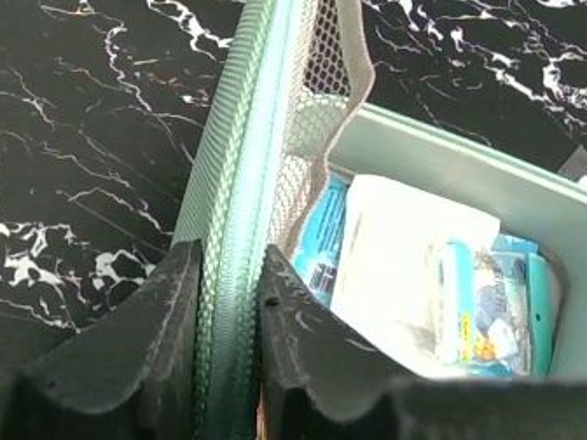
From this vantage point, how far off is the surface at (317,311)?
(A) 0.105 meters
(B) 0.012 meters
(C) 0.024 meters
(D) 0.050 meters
A
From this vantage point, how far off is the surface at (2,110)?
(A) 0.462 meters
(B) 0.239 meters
A
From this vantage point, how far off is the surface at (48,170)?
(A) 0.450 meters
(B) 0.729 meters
A
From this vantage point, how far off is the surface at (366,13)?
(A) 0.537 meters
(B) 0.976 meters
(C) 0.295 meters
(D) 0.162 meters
A
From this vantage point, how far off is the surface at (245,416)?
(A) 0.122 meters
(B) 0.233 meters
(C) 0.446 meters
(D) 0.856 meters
A
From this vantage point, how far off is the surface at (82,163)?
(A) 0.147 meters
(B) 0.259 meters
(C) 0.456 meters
C
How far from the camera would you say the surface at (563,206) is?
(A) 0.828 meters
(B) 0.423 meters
B
